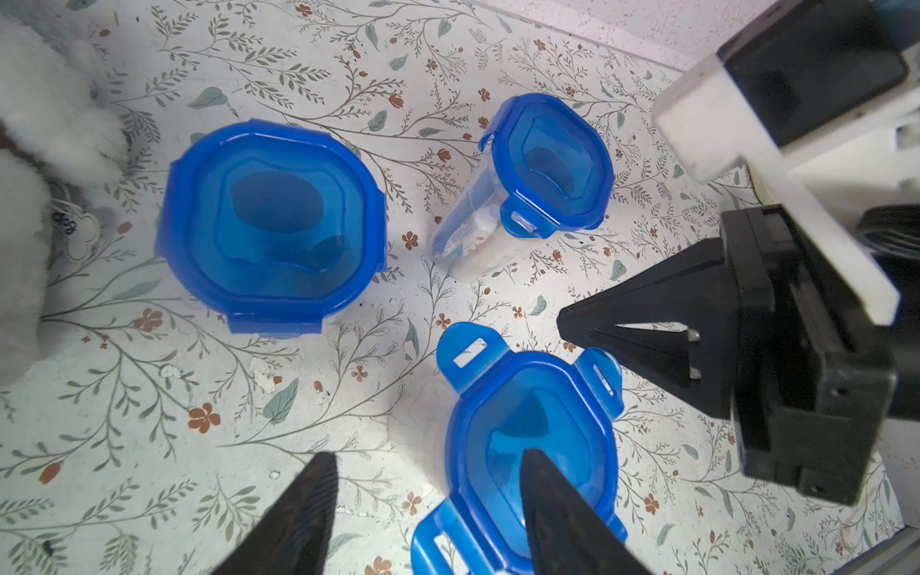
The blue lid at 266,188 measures 8.5 centimeters across.
